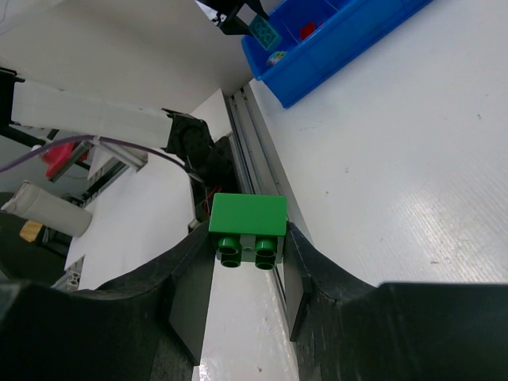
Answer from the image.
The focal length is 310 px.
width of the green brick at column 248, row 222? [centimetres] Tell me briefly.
Maybe 3.0 centimetres.
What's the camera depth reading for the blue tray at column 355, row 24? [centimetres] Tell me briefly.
Close to 48.8 centimetres.
